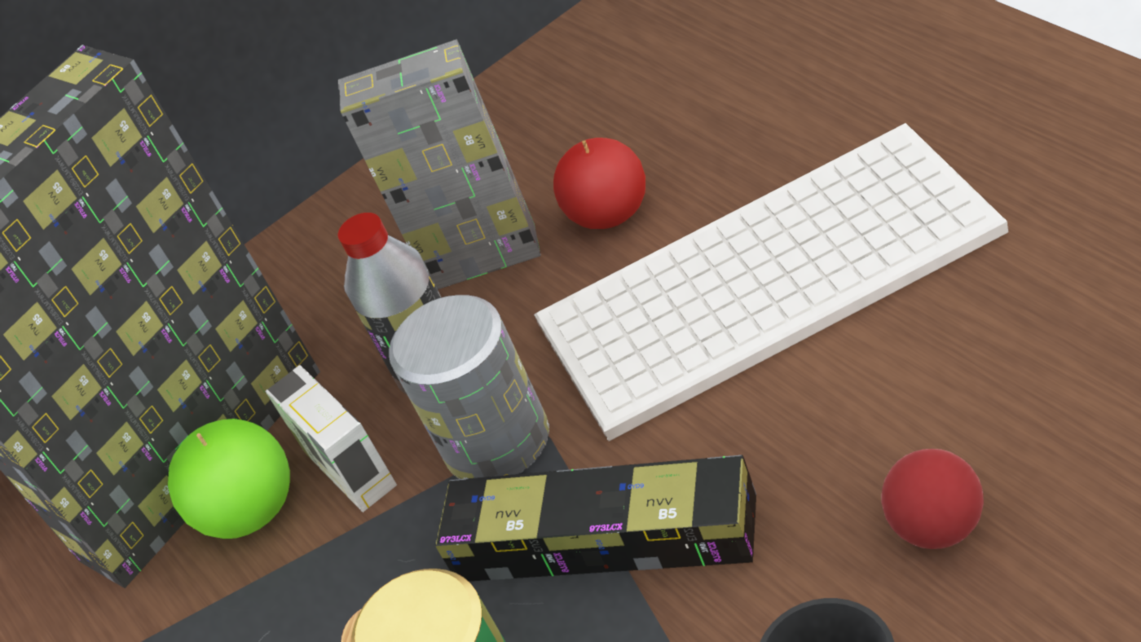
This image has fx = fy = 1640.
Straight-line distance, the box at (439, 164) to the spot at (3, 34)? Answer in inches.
About 14.5 inches

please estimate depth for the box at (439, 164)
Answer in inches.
About 44.9 inches

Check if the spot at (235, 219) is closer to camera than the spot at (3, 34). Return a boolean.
False

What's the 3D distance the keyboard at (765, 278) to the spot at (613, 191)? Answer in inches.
About 5.3 inches

